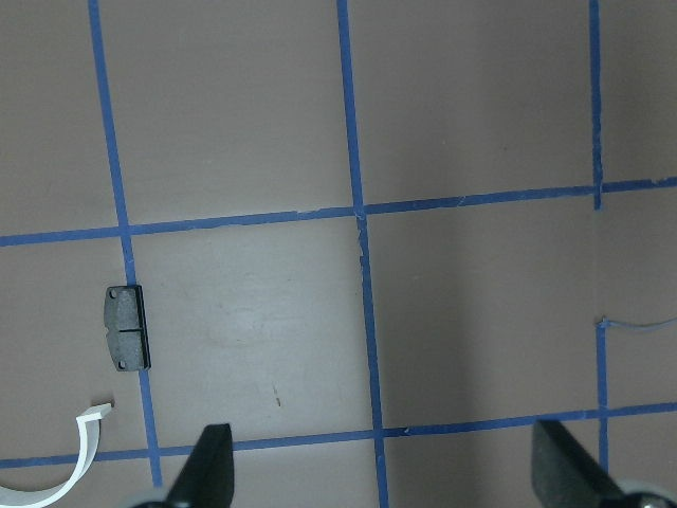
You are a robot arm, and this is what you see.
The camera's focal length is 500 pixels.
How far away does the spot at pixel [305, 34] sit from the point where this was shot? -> ~0.471m
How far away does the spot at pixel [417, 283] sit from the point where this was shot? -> ~0.511m
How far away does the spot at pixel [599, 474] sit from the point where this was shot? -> ~0.114m
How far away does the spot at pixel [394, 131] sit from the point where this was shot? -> ~0.487m
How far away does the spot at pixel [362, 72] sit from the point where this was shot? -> ~0.478m
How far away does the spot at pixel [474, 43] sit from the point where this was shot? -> ~0.474m
